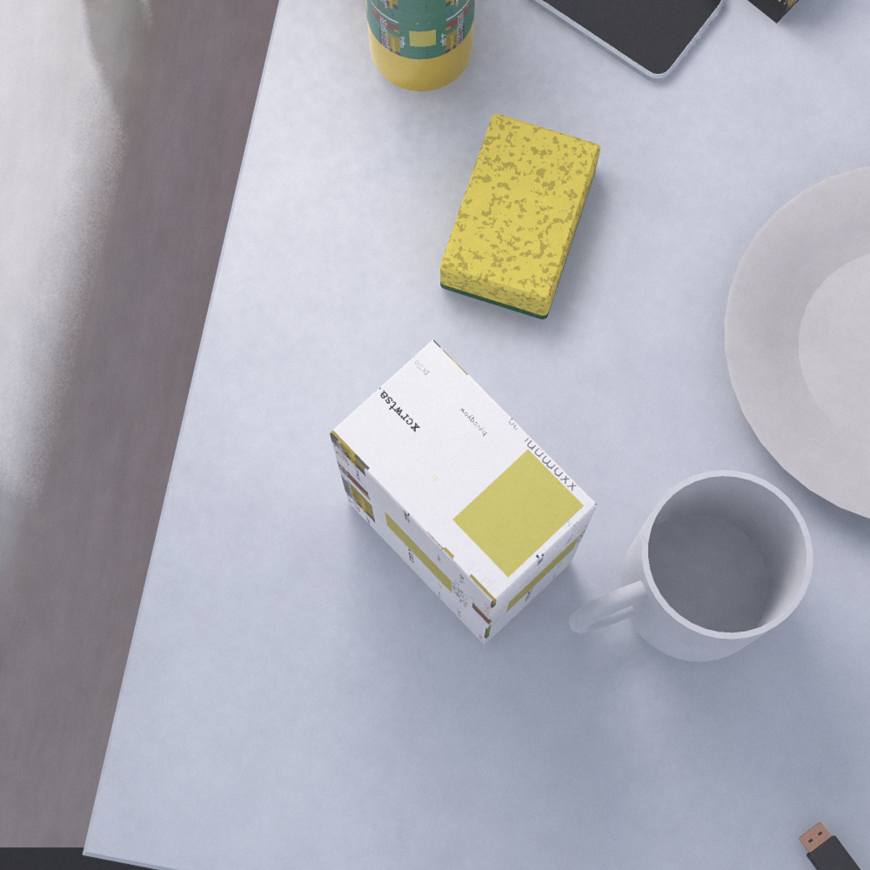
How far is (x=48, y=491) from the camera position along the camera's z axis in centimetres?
94.3

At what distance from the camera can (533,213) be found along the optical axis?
0.900 m

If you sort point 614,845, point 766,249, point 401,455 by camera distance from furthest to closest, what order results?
1. point 766,249
2. point 614,845
3. point 401,455

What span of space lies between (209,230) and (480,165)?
40.1 cm

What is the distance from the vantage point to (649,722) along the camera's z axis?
86.7 centimetres

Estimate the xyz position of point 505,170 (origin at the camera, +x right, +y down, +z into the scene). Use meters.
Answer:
(0.039, -0.145, 0.907)

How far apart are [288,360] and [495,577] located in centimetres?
23.9

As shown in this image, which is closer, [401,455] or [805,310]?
[401,455]

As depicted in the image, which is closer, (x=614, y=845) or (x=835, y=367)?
(x=614, y=845)

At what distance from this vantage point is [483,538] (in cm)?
73.3

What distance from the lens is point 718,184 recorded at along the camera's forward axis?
939mm

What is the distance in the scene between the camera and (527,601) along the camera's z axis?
869mm

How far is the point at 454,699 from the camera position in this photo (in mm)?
870

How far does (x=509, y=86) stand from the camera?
3.131ft

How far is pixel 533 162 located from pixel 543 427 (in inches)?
5.72

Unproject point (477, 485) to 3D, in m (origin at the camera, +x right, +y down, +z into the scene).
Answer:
(0.019, 0.023, 0.739)

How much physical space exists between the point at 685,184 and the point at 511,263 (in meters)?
0.121
